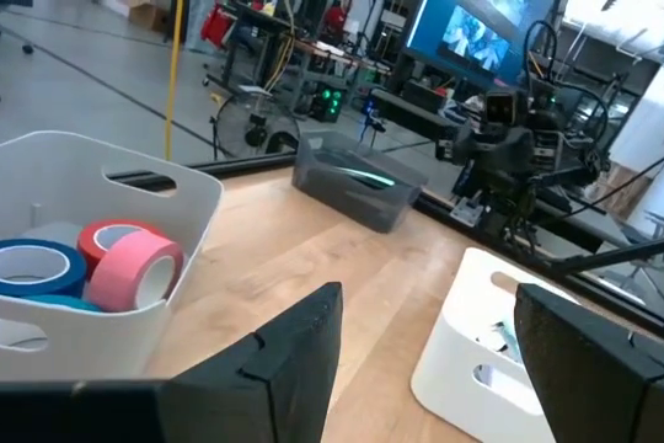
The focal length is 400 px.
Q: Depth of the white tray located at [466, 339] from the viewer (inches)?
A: Estimated at 11.3 inches.
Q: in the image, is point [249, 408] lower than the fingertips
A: Yes.
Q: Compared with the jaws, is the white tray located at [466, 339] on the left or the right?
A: Confirmed: right.
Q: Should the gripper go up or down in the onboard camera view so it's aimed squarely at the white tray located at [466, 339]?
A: Needs to go down.
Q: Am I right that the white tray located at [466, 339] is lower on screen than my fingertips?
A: Yes.
